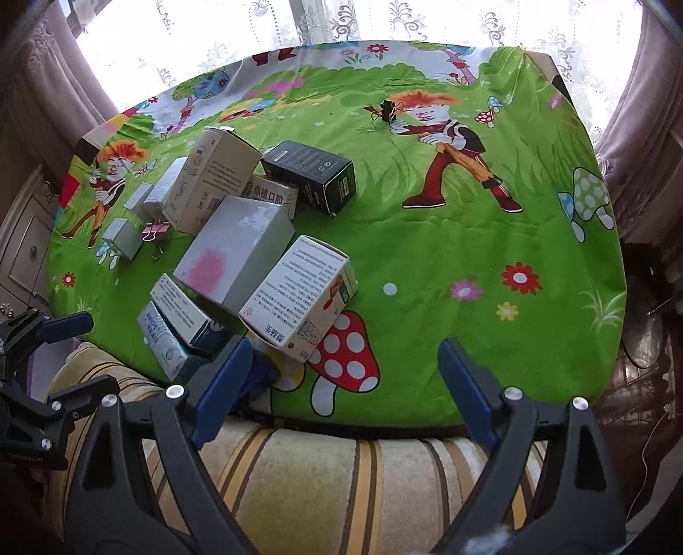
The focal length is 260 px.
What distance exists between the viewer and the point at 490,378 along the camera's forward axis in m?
0.08

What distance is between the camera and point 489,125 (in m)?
0.28

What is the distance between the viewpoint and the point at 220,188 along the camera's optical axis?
0.21 m

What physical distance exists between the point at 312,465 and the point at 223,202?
0.21 metres

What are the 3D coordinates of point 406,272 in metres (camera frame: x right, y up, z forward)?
(0.045, -0.006, 0.192)

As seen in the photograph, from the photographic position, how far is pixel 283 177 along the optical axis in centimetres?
22.4

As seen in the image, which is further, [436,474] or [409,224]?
[409,224]

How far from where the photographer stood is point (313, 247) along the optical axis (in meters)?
0.16

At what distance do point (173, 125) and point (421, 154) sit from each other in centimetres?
55.0

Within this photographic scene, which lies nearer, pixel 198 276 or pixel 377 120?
pixel 198 276

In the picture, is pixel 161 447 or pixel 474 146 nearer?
pixel 161 447

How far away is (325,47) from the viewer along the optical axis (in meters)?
0.42

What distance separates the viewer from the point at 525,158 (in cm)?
22.2

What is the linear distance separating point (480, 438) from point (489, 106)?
1.272 ft

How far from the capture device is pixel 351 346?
0.17 m

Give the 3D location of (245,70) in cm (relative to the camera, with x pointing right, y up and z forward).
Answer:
(-22.9, 44.5, 44.5)

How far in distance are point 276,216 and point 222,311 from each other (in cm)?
8.9

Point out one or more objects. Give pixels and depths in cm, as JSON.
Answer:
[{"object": "small black binder clip", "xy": [387, 110], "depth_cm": 29.0}]
